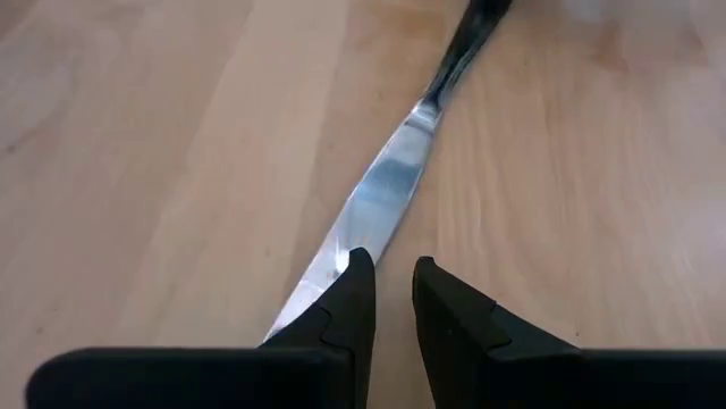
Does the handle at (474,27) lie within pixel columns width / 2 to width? Yes.
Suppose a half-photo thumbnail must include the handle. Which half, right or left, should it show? Right.
